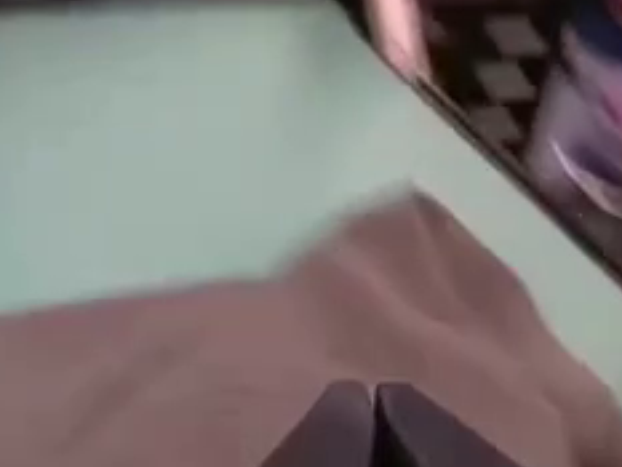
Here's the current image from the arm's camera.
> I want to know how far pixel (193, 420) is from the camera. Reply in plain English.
Relative to the camera, pixel (193, 420) sits at a depth of 32.1 cm.
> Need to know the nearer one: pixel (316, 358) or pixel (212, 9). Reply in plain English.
Comparing pixel (316, 358) and pixel (212, 9), the smaller distance from the camera belongs to pixel (316, 358).
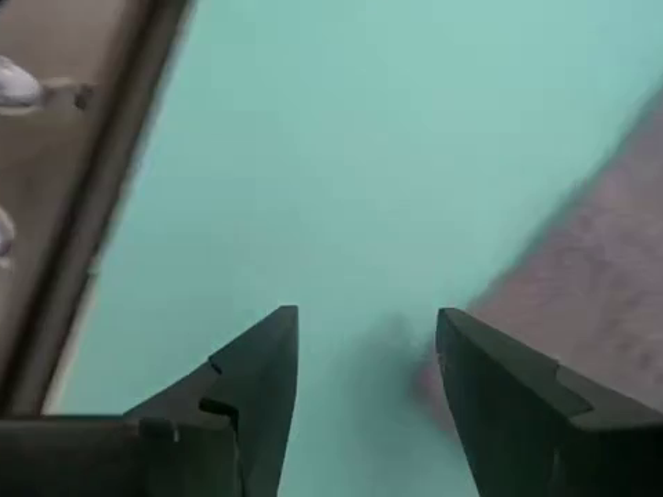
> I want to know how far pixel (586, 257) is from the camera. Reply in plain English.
Relative to the camera, pixel (586, 257) sits at a depth of 13.1 cm.
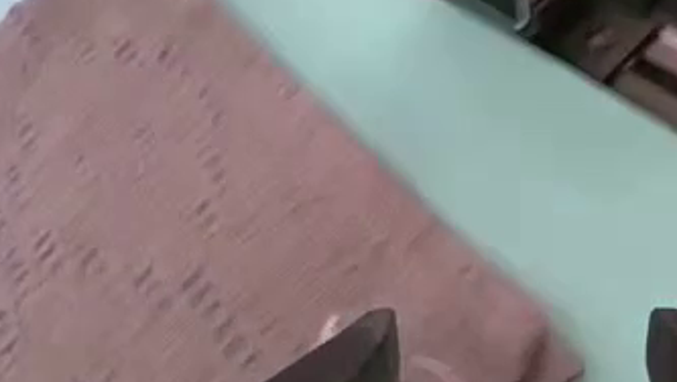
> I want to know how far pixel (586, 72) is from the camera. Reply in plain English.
Relative to the camera, pixel (586, 72) sits at a depth of 16.3 cm.
